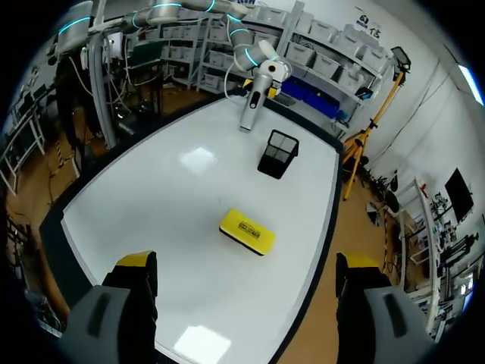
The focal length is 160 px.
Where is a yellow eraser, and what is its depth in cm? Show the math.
Location: (238, 227)
Edges: (224, 218), (271, 247)
Apparent size = sqrt((271 - 224)^2 + (247 - 218)^2) = 55 px
Real size ≈ 10.8 cm
Depth = focal length * real size / apparent size = 160 * 10.8 / 55 = 31.4 cm
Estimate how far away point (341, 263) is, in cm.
7.6
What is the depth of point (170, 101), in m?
1.965
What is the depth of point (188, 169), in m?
0.384
